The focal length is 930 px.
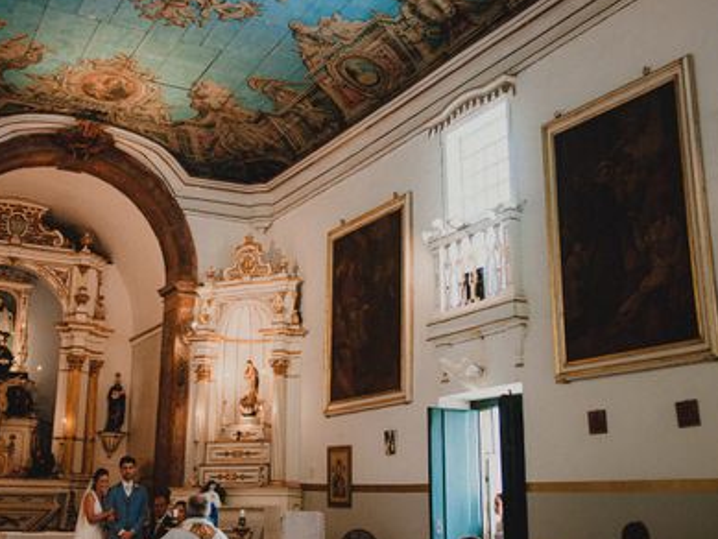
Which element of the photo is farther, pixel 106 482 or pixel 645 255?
pixel 106 482

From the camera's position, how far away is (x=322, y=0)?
12673 mm

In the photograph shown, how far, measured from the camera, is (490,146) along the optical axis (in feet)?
40.9

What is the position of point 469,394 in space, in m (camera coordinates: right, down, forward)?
(1.39, 1.55, 11.86)

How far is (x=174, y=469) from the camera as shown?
1637 cm

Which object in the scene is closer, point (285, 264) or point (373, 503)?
point (373, 503)

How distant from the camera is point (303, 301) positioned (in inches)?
648

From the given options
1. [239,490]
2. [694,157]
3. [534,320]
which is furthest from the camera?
[239,490]

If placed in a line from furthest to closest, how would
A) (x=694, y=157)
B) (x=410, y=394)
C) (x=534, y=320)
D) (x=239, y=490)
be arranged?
1. (x=239, y=490)
2. (x=410, y=394)
3. (x=534, y=320)
4. (x=694, y=157)

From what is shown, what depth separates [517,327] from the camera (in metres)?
10.9

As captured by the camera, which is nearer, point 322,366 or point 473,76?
point 473,76

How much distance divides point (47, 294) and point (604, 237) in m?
14.3

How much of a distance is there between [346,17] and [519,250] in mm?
4389

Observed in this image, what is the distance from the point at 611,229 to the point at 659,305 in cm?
104

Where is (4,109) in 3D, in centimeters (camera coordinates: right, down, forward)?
(-636, -286, 1634)

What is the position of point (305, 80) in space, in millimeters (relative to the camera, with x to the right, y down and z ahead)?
(-874, -3086, 14970)

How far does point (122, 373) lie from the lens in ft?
66.3

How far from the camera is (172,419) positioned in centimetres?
1672

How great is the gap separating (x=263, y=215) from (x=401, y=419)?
653cm

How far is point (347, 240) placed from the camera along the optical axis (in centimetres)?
1519

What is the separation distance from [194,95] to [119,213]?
13.2 feet

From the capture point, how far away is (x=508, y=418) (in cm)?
1078

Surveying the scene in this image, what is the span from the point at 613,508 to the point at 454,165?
532cm
